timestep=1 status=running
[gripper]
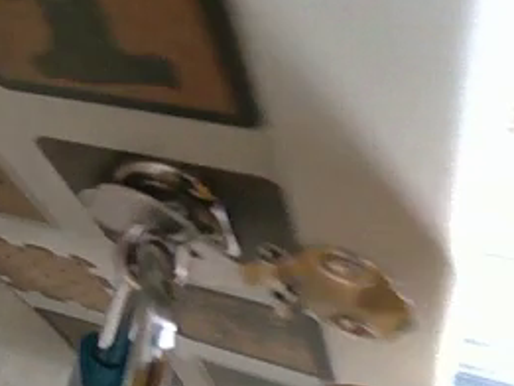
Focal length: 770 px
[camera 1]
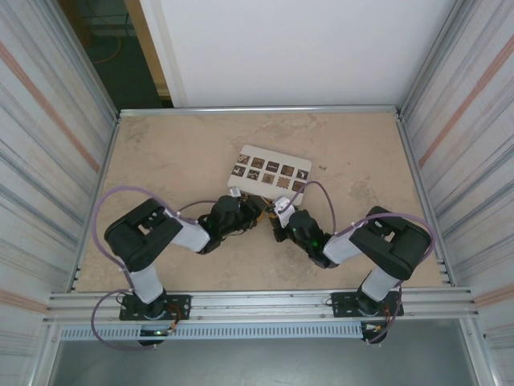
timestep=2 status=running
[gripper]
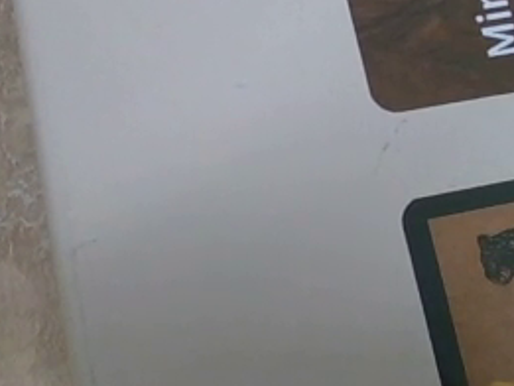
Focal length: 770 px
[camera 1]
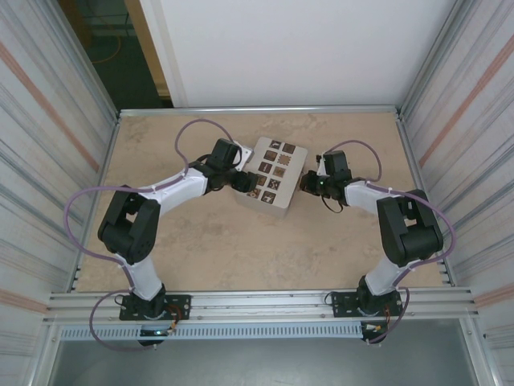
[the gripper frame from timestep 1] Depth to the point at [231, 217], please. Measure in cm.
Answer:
8.5 centimeters
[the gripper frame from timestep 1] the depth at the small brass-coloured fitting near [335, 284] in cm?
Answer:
9.2 centimeters
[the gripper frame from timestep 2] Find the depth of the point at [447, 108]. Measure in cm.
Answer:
10.6 centimeters
